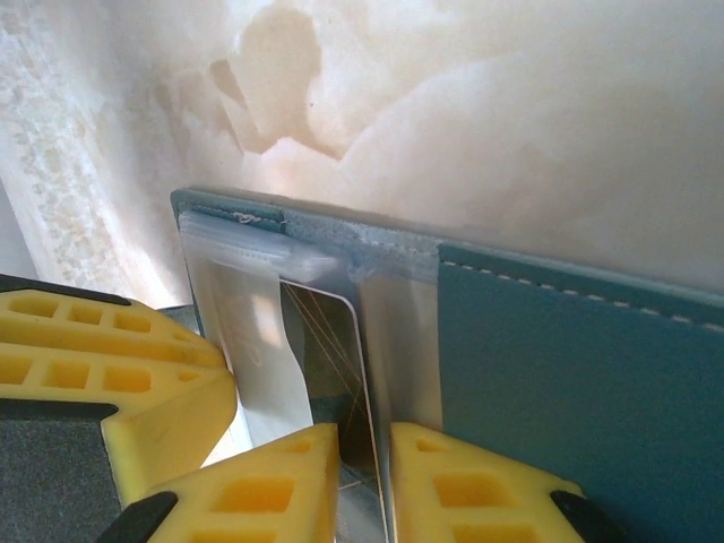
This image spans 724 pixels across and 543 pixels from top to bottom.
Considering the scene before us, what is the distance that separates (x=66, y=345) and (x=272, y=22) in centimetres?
9.2

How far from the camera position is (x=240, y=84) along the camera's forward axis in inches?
3.82

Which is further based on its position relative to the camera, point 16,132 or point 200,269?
point 16,132

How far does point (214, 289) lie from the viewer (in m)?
0.121

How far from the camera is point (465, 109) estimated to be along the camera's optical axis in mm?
61

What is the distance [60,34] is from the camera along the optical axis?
0.566 feet

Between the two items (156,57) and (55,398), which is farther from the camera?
(156,57)

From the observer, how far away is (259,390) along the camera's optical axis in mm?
120

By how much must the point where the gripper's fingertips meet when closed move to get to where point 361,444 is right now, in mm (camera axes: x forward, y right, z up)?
(0, -1, 0)

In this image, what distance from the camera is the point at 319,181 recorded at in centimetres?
8.9

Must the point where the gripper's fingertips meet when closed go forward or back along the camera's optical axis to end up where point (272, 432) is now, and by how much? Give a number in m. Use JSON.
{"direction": "forward", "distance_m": 0.031}

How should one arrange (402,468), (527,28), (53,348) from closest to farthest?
1. (527,28)
2. (402,468)
3. (53,348)

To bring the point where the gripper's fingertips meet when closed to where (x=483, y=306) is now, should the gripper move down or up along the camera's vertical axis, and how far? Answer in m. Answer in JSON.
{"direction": "up", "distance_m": 0.031}

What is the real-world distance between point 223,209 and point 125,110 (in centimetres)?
6.9

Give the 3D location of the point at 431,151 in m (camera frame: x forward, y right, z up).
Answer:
(0.067, 0.010, 0.019)

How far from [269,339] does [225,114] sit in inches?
2.15

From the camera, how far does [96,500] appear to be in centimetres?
9.0

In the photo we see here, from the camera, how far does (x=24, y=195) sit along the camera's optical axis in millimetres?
388

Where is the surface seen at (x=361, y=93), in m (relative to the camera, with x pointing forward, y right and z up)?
(0.073, 0.000, 0.030)

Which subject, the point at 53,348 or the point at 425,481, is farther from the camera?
the point at 53,348

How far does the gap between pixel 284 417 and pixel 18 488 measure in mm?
55

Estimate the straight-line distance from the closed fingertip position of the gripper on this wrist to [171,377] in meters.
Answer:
0.050

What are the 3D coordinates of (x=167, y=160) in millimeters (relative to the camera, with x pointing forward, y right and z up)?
(139, -61, 36)

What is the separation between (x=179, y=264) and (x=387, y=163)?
114 millimetres

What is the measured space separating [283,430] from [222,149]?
0.074 m

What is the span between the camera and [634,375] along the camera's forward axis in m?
0.054

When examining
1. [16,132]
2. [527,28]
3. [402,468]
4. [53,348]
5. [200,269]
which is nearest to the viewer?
[527,28]
